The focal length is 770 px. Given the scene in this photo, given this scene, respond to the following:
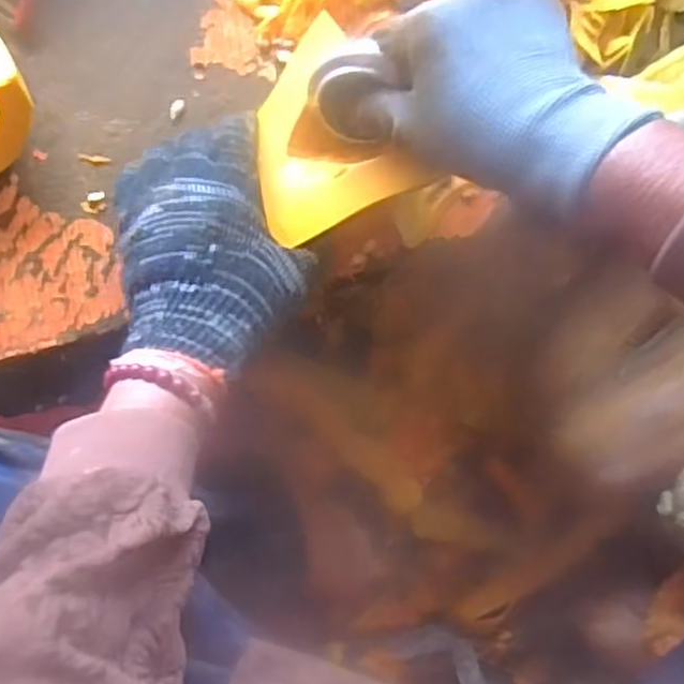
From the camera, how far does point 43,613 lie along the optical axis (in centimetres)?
26.9

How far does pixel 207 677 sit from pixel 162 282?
0.202 meters

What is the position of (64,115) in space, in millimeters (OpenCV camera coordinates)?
(-178, -144, 470)

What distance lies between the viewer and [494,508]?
28.56 inches

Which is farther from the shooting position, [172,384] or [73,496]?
[172,384]

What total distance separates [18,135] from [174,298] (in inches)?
6.01

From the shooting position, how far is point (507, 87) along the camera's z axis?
35.1 centimetres

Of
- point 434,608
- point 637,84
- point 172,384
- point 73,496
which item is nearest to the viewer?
point 73,496

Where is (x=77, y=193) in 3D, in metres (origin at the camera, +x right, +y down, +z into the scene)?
(-0.170, -0.094, 0.471)

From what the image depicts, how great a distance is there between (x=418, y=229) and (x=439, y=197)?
2.2 cm

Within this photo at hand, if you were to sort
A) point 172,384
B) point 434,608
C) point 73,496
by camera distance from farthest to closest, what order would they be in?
point 434,608 > point 172,384 > point 73,496

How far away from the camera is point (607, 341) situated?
681 mm

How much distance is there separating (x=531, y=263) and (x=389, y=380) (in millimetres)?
160

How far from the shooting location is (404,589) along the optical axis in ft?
2.307

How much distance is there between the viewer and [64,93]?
18.46 inches

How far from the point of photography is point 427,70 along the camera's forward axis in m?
0.365

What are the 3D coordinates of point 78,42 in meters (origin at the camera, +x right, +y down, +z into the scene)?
(-0.169, -0.190, 0.471)

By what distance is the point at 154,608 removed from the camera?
31.9 cm

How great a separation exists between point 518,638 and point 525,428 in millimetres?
218

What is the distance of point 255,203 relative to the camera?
16.21 inches

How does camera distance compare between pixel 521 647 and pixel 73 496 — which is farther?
pixel 521 647

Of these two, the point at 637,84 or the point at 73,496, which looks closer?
the point at 73,496
